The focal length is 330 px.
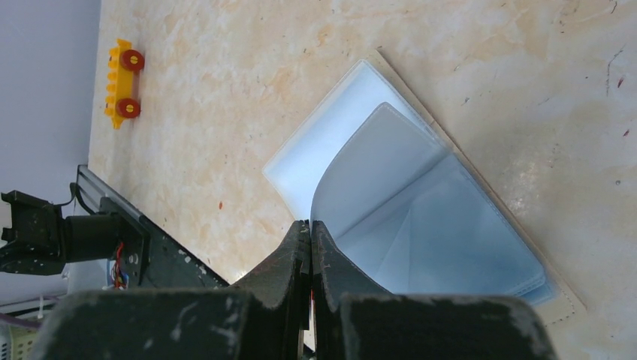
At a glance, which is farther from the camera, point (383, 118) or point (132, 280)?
point (132, 280)

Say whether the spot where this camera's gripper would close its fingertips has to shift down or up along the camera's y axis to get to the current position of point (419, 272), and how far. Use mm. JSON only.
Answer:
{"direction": "down", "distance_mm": 26}

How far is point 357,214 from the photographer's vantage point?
0.183 metres

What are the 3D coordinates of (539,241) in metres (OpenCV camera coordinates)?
(0.091, 0.025, 0.133)

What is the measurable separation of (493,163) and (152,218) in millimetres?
389

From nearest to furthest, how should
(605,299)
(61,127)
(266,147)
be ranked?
(605,299)
(266,147)
(61,127)

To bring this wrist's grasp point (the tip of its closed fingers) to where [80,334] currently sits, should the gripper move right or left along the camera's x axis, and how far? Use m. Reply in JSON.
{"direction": "left", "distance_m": 0.019}

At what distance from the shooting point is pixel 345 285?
0.254ft

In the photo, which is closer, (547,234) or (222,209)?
(547,234)

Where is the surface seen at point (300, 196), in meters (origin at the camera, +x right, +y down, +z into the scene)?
(-0.012, 0.010, 0.226)

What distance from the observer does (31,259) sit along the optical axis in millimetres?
363

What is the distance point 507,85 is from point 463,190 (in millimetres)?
50

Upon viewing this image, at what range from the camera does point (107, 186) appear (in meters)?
0.543

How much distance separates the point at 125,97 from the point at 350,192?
398 mm

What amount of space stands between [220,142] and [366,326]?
290 millimetres

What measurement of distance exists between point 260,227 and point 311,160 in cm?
7.5

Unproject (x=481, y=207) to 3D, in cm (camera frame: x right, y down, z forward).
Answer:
(7.4, 1.1, 14.7)

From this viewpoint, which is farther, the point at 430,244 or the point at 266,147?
the point at 266,147

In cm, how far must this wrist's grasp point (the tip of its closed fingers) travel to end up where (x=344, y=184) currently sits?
4.5

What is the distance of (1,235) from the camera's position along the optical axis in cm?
34.0

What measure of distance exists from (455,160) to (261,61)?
0.178m

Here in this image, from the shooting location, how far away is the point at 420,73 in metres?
0.170

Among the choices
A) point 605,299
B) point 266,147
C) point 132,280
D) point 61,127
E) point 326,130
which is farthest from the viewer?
point 61,127

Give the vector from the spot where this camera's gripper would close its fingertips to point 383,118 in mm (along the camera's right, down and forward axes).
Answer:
(39, -55, 25)

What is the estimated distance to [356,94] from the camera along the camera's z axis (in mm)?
196

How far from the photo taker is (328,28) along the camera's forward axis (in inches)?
8.41

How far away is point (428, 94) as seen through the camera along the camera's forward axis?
0.166m
